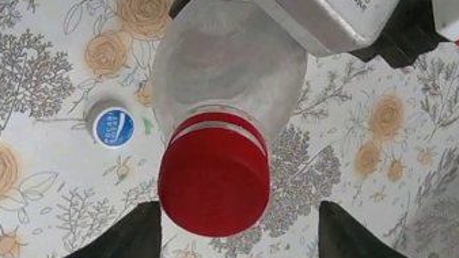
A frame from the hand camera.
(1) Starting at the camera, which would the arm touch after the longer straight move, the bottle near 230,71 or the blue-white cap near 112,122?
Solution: the blue-white cap
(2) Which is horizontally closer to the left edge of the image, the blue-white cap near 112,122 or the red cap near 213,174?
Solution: the blue-white cap
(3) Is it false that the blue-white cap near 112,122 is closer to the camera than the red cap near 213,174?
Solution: yes
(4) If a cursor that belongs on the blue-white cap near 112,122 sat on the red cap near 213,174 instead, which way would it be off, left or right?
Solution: right
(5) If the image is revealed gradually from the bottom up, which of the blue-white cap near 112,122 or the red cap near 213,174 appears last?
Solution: the blue-white cap
